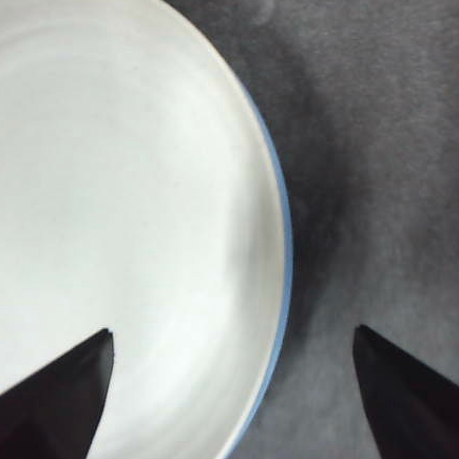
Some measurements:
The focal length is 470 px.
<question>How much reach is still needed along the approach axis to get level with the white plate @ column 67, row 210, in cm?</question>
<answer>8.6 centimeters.</answer>
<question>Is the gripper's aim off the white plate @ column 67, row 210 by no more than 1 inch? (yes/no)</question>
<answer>No.</answer>
